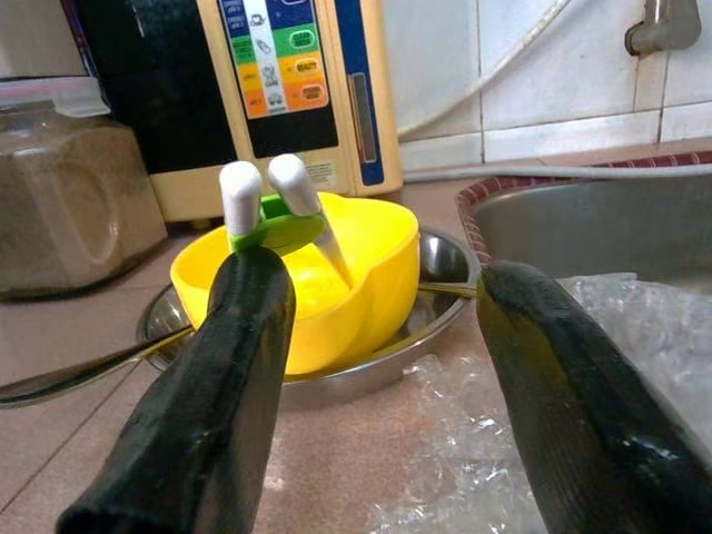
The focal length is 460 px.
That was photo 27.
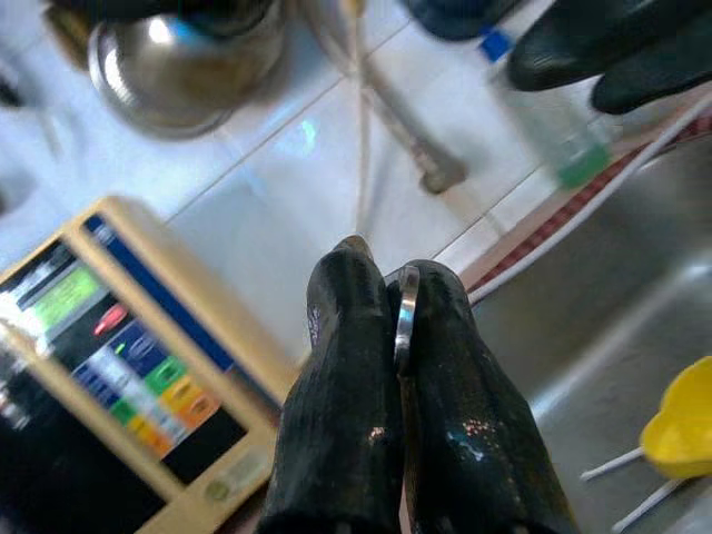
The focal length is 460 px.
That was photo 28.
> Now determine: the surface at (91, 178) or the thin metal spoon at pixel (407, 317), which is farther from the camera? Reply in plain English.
That would be the surface at (91, 178).
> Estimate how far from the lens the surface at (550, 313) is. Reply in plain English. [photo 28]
474 mm from the camera.
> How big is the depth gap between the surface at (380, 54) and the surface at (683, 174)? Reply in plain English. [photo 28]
Looks like 96 mm.
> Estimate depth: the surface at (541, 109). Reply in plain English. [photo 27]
About 489 mm from the camera.
